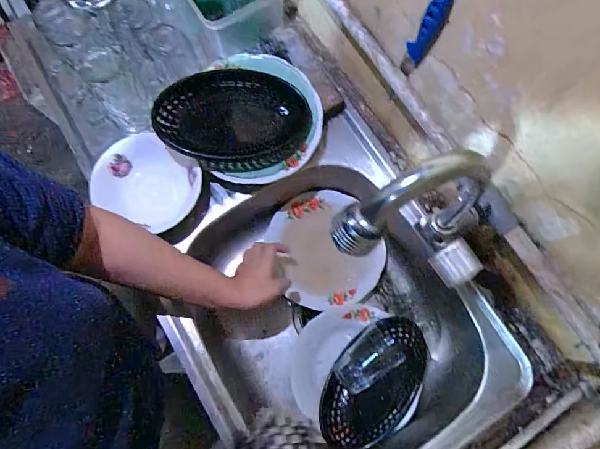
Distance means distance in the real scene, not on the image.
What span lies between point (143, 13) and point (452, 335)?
2.338 feet

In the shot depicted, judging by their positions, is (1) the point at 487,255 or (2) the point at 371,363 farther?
(2) the point at 371,363

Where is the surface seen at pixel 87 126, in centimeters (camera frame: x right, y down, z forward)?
(-33.5, -15.5, 61.1)

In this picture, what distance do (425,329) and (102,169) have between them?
573 mm

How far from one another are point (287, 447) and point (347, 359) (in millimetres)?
207

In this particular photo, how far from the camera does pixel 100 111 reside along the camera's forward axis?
0.58 meters

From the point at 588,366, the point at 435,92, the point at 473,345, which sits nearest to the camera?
the point at 435,92

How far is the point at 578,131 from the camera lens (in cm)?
33.7

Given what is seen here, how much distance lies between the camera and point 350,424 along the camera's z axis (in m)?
0.60

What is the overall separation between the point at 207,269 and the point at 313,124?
10.34 inches

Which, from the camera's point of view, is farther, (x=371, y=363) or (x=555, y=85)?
(x=371, y=363)

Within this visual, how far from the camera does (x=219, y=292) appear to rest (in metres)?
0.49

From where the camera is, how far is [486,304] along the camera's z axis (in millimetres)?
556

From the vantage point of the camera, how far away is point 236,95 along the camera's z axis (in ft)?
1.86

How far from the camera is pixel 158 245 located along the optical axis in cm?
44.9

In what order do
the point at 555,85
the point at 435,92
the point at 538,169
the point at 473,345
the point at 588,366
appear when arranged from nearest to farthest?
the point at 555,85 → the point at 538,169 → the point at 435,92 → the point at 588,366 → the point at 473,345

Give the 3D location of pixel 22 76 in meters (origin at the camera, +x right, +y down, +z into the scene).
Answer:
(-0.464, -0.248, 0.646)

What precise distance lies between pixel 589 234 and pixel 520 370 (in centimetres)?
23.7

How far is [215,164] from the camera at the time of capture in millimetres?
561

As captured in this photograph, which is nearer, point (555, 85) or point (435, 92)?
point (555, 85)

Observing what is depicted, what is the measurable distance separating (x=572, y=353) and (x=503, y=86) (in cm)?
37.7

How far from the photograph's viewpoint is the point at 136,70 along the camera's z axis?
61.2 cm

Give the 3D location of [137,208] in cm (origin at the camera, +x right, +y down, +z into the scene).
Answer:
(-24.6, -2.4, 58.7)
